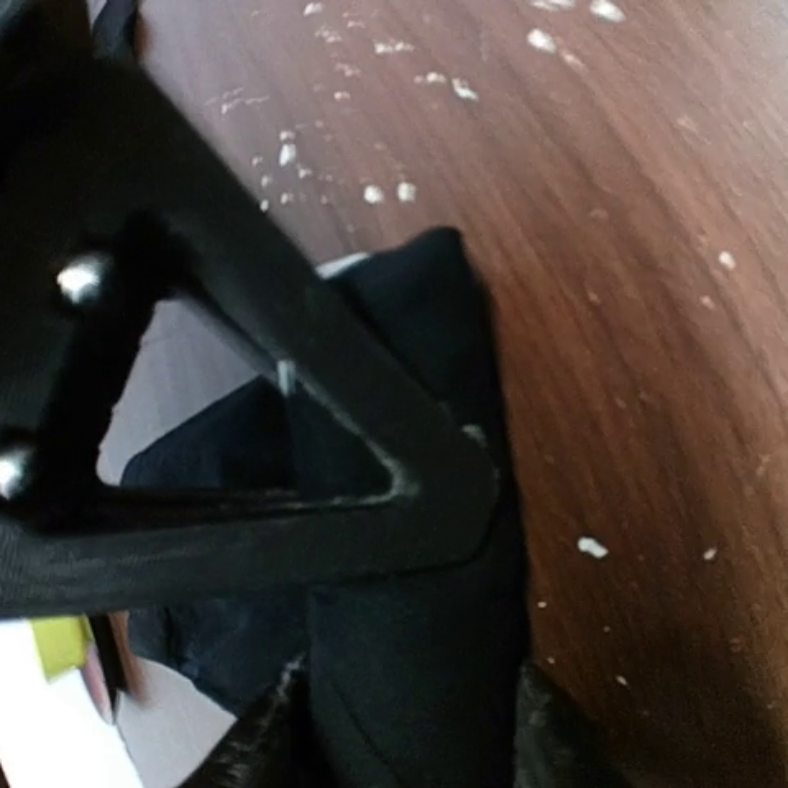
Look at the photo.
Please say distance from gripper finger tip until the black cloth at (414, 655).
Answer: Approx. 17 mm.
